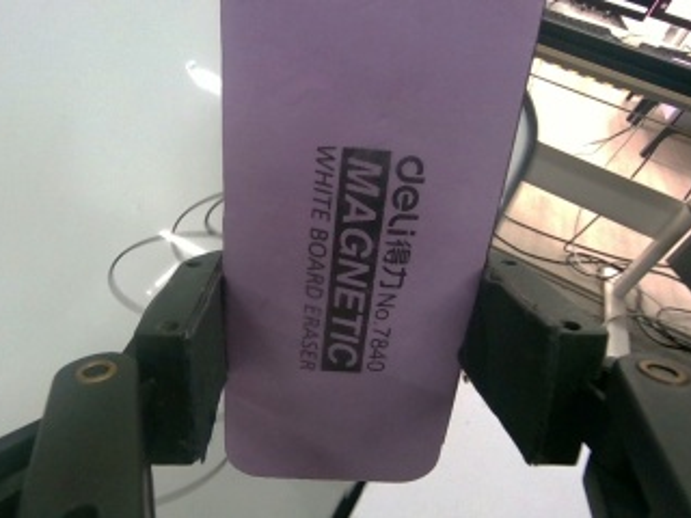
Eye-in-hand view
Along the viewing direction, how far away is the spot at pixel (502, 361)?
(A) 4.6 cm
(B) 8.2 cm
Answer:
B
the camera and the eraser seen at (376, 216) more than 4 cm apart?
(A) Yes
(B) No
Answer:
A
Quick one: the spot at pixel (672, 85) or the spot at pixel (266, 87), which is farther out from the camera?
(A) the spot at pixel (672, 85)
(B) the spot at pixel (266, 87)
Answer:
A
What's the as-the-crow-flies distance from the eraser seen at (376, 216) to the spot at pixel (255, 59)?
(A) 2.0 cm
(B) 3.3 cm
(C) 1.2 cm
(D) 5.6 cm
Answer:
B
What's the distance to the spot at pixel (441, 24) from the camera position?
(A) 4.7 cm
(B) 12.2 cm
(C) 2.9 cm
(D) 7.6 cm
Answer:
D
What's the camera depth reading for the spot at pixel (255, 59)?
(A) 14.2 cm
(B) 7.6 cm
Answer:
B
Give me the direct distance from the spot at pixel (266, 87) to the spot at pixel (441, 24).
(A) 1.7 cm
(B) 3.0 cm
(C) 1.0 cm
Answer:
B
